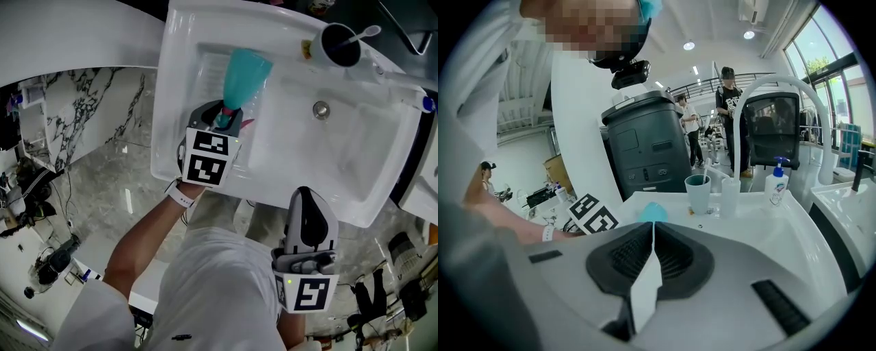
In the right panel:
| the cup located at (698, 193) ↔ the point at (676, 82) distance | 645.1 centimeters. |
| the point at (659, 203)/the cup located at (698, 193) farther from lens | The point at (659, 203). |
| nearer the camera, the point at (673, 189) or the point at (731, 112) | The point at (673, 189). |
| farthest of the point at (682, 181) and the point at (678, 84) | The point at (678, 84). |
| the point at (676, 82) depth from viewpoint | 442.0 centimeters. |
